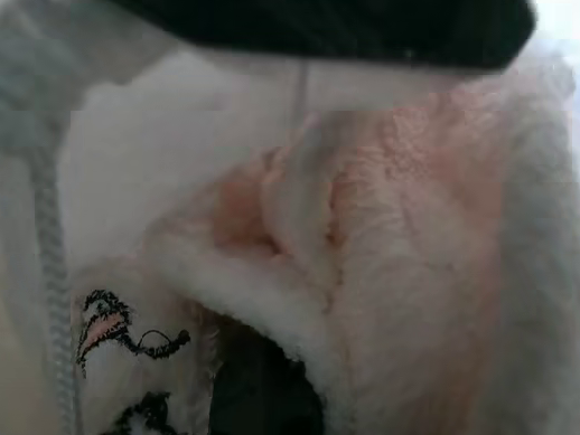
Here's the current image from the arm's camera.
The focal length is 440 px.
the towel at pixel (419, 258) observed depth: 71mm
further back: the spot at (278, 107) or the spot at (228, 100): The spot at (228, 100)
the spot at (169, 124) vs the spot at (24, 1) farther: The spot at (169, 124)
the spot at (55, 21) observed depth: 93mm
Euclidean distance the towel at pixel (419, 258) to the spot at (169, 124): 106mm
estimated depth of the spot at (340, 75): 95mm
